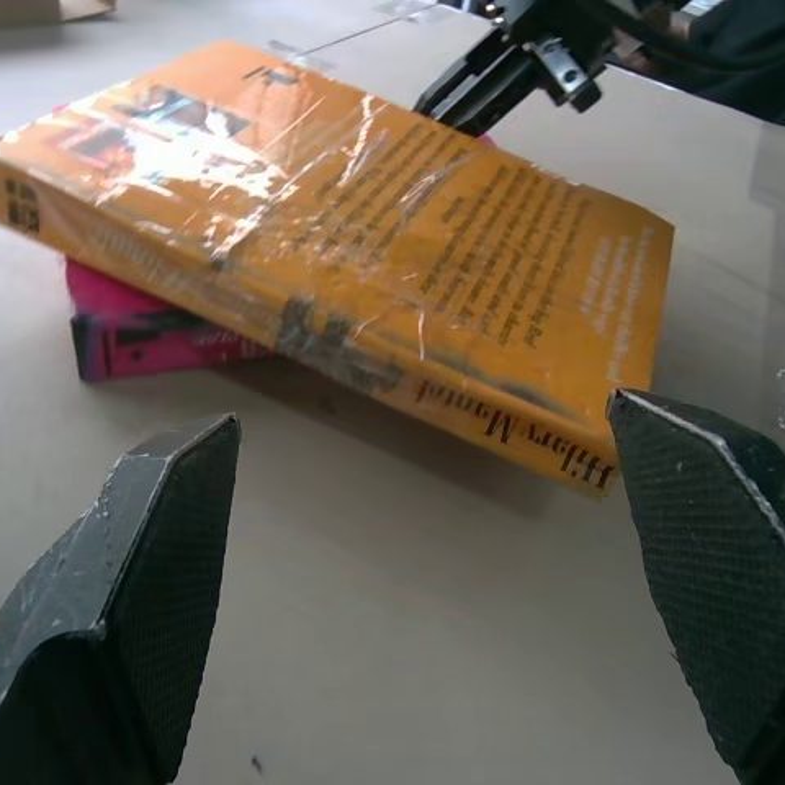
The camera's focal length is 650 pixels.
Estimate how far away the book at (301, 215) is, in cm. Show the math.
Actual span: about 21.4 cm
Edges: (56, 111), (652, 366)
Span in pixels = sqrt((652 - 56)^2 + (366 - 111)^2) = 648 px
Distance from the camera = focal length * actual span / span in pixels = 650 * 21.4 / 648 = 21.5 cm
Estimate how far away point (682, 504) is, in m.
0.079
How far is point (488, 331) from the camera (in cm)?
19.1
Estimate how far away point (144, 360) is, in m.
0.204
